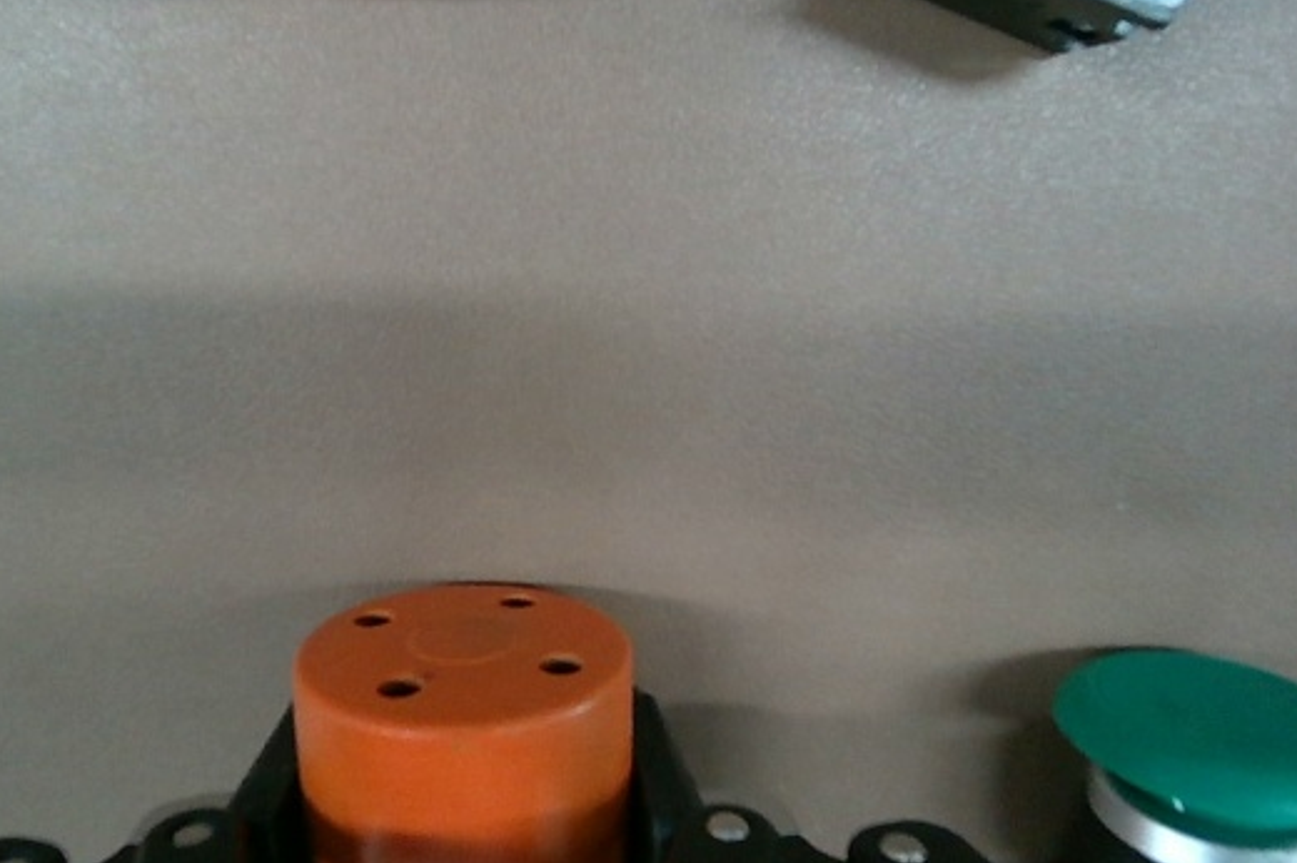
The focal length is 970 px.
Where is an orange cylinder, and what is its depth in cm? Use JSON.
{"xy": [462, 712], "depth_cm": 11.3}
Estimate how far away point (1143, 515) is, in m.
0.145
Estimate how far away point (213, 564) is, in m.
0.153
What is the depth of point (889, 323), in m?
0.142
